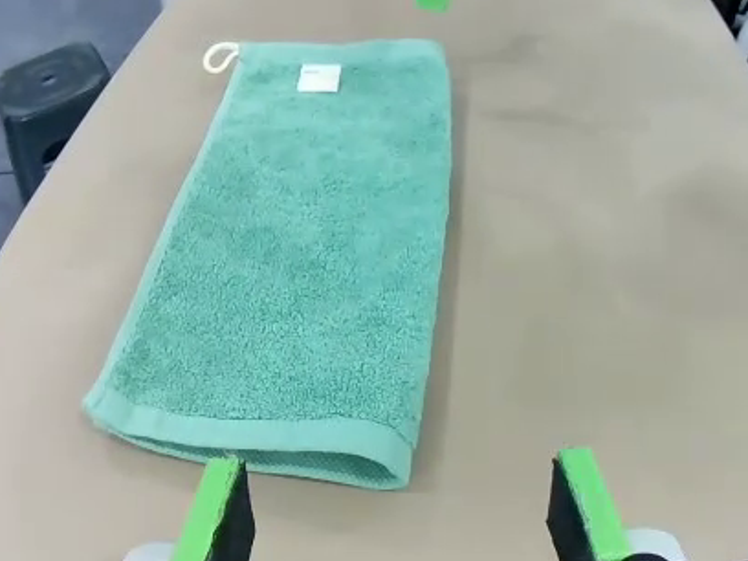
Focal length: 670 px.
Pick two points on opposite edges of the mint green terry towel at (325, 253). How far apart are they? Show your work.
Actual span ≈ 17.5 cm
Endpoints: (164, 228), (439, 271)
Span in pixels = √((439 - 164)² + (271 - 228)²) = 278 px
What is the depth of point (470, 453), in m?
0.33
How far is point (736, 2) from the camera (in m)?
2.32
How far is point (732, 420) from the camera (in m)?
0.34
